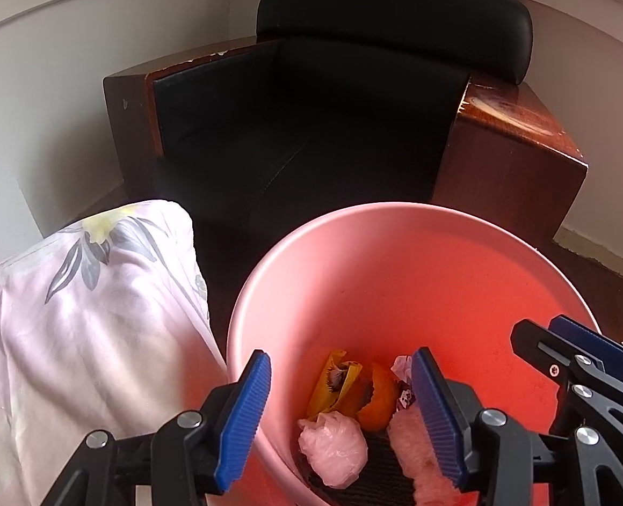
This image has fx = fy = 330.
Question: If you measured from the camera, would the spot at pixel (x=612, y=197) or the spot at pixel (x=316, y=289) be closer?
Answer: Depth-wise, of the spot at pixel (x=612, y=197) and the spot at pixel (x=316, y=289), the nearer is the spot at pixel (x=316, y=289).

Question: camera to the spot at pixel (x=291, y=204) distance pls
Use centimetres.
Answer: The spot at pixel (x=291, y=204) sits 52.7 centimetres from the camera.

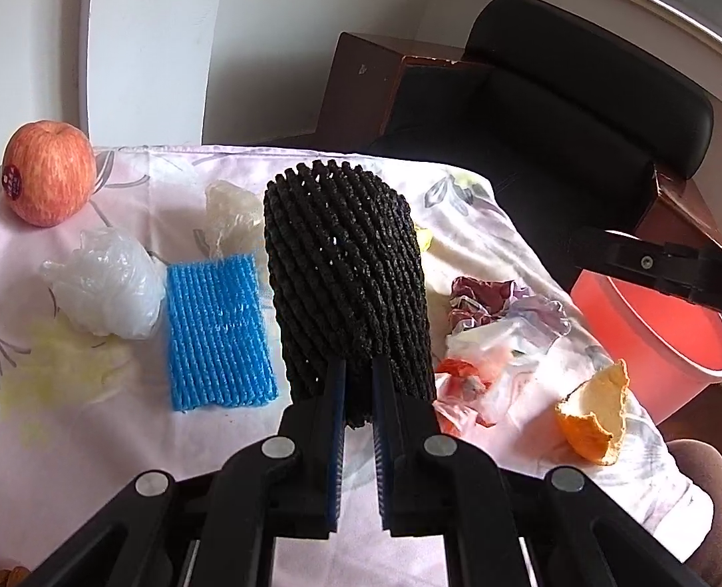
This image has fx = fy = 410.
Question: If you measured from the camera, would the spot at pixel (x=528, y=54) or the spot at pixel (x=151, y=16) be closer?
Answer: Depth-wise, of the spot at pixel (x=528, y=54) and the spot at pixel (x=151, y=16), the nearer is the spot at pixel (x=151, y=16).

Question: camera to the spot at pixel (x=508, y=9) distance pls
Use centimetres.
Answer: The spot at pixel (x=508, y=9) sits 99.2 centimetres from the camera.

